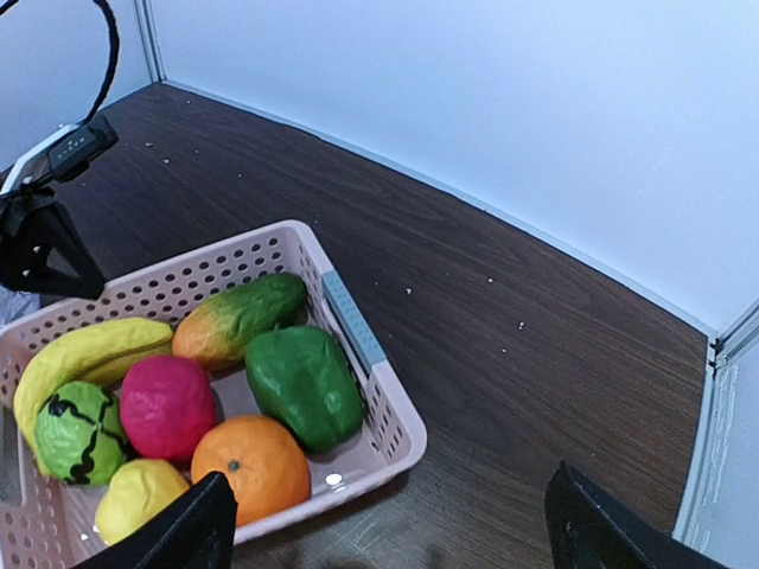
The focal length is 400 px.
Considering only the image's vertical axis, the way the orange-and-green fruit near (217,331) lies from the basket near (286,243) is down.
The sideways direction that takes the gripper toward the orange-and-green fruit near (217,331) is left.
Looking at the gripper, you'd find the basket near (286,243) off to the left in this shot.
